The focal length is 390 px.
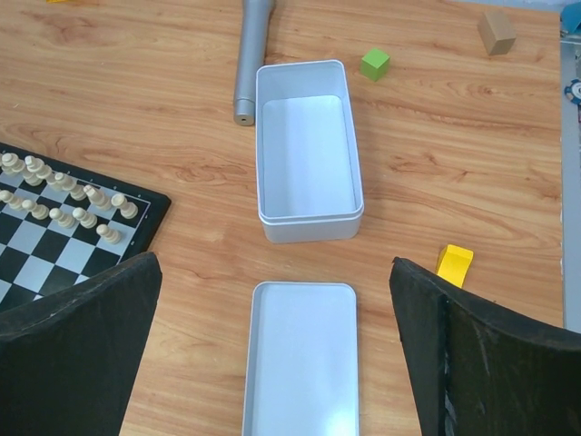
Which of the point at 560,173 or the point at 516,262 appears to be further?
the point at 560,173

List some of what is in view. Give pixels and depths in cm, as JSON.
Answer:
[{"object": "white lid", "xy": [303, 359], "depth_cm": 36.5}, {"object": "yellow block", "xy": [454, 264], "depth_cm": 37.3}]

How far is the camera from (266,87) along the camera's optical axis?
1.492 ft

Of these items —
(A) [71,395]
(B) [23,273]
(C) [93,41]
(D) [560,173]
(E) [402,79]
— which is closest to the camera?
(A) [71,395]

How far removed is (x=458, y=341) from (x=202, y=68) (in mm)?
509

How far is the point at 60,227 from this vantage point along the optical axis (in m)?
0.418

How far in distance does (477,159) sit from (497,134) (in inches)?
1.71

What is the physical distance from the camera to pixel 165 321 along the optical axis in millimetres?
388

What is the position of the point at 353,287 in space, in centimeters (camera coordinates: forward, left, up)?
(38.9, -6.3, -6.9)

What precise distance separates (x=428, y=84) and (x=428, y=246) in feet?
0.706

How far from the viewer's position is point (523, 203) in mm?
414

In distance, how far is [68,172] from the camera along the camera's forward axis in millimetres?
447

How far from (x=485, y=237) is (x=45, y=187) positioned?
48.4 cm

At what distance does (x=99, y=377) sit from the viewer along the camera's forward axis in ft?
0.330

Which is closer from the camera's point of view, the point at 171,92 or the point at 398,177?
the point at 398,177

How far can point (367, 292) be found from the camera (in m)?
0.387

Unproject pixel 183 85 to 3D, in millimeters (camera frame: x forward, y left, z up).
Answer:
(506, 139, 173)

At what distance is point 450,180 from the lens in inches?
16.91
